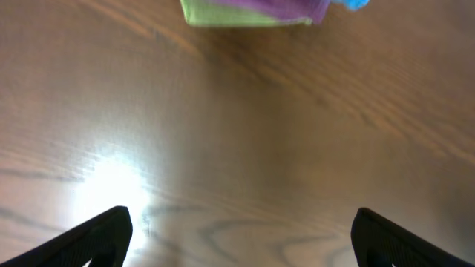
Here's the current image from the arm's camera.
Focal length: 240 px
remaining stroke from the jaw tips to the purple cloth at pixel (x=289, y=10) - 19.6 cm
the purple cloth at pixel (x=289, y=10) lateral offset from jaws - right 5.0 cm
